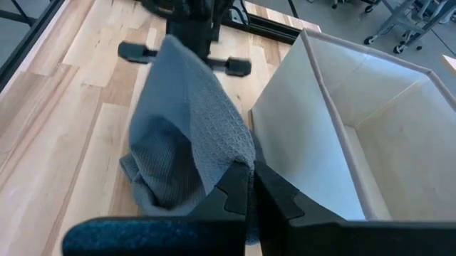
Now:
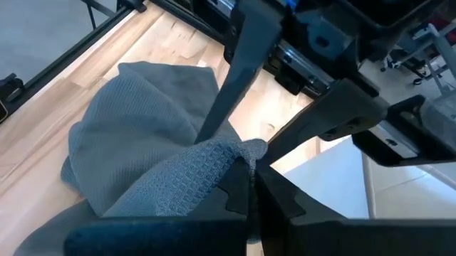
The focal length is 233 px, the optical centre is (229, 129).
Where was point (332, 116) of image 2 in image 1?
moved
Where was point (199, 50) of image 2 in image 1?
[145, 19]
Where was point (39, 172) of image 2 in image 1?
[34, 152]
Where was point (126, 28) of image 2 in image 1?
[67, 14]
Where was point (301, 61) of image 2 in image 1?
out of view
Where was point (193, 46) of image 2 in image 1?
[138, 17]
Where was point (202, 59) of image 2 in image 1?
[152, 26]
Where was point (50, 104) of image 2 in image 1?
[21, 96]
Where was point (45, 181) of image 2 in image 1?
[43, 158]
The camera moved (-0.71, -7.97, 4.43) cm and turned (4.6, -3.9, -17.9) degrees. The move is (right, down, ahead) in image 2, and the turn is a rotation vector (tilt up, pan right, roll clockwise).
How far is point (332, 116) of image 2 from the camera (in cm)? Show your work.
Same point in image 1: it moved, so can't triangulate
Depth by eye ≈ 12.4 cm
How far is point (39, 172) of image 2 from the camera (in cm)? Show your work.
Same point in image 1: (34, 152)
Lens distortion: small
Corrected for the turn = (34, 152) rotated by (-4.6, 3.9, 17.9) degrees = (59, 113)
Shift in y = 113 - 172 = -59 px
Pixels from centre = 113 - 129 = -16 px
Depth = (focal length · move down - pixels from centre · move ahead) / shift = (233 · (-7.97) - (-16) · 4.43) / (-59) = (-1857.01 - (-70.88)) / (-59) = -1786.13 / (-59) = 30.3 cm
